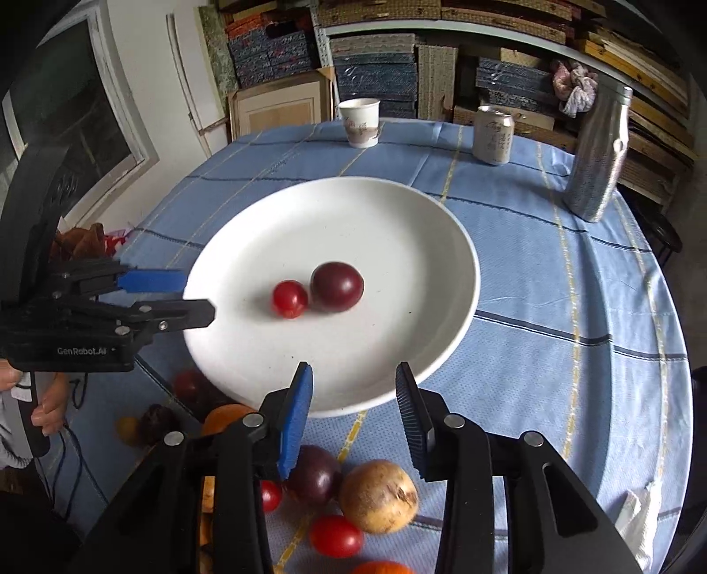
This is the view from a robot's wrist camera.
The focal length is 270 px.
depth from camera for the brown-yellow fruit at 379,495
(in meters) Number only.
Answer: 0.111
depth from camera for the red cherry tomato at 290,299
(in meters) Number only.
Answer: 0.200
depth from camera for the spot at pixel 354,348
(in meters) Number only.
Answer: 0.197
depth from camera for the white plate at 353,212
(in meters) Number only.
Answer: 0.287
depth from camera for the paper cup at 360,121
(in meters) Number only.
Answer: 0.386
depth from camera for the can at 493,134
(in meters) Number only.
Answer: 0.312
